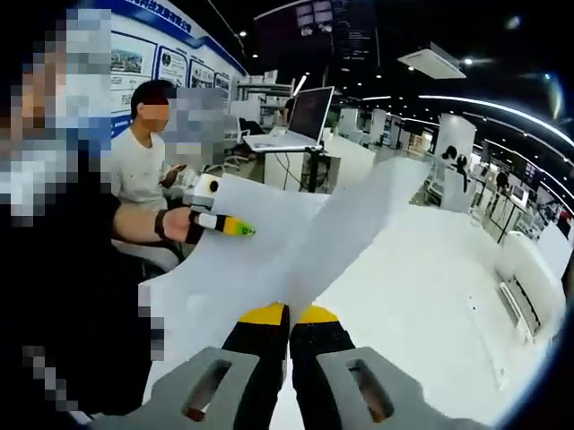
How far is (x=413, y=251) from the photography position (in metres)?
0.401

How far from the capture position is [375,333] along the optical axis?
0.729ft

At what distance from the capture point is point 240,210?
12.49 inches

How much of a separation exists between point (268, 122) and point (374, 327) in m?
5.004

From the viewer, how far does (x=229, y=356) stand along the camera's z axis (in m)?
0.050

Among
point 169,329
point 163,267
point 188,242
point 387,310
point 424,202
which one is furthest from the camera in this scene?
point 424,202

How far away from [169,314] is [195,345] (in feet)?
0.218

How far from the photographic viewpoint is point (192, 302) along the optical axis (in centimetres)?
24.6

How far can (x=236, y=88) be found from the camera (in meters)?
3.806

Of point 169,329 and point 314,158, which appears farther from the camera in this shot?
point 314,158

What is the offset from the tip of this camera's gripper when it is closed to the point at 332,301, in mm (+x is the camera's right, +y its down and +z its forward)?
(60, 79, 149)

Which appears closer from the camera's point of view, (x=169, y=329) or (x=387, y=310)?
(x=169, y=329)

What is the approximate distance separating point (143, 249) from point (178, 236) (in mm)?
193

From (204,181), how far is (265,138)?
537 millimetres

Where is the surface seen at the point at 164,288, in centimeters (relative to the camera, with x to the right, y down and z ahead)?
(-20.8, 12.0, 25.4)

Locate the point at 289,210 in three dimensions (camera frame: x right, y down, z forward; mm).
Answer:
(3, -11, 290)

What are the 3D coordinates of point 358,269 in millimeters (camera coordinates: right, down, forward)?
(139, 101, 344)

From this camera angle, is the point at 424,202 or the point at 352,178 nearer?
the point at 352,178

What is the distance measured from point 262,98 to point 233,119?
174.5 cm

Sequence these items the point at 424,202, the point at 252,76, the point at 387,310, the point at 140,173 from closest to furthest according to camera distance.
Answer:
the point at 387,310
the point at 140,173
the point at 424,202
the point at 252,76

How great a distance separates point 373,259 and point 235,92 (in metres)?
4.949

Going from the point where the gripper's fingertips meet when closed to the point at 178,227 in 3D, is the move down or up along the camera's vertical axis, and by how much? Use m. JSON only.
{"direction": "up", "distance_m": 0.037}

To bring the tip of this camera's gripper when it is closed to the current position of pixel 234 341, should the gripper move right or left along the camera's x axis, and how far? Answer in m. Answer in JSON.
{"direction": "left", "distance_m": 0.032}

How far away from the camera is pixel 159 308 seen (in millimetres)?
220

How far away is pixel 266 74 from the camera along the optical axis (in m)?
3.633

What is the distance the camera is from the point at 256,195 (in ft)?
1.020

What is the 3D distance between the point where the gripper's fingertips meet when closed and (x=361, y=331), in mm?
180
